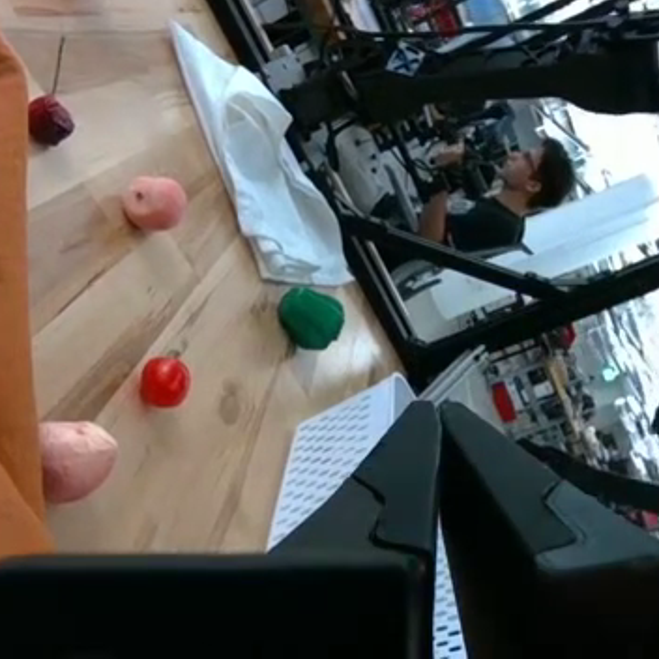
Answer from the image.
Prompt: If the camera photo were rotated 360 degrees, which side of the red ball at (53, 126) would the glossy round red toy fruit at (165, 386) appear on: right or left?
(A) right
(B) left
Response: A

Prompt: If this image were a map with north pointing down, which of the glossy round red toy fruit at (165, 386) or the red ball would lie further north?
(A) the glossy round red toy fruit
(B) the red ball
Response: A

Prompt: If the wrist rolled 180 degrees so the camera is upside down, would the glossy round red toy fruit at (165, 386) show up to the left or right of the red ball?
(A) left
(B) right
Response: A

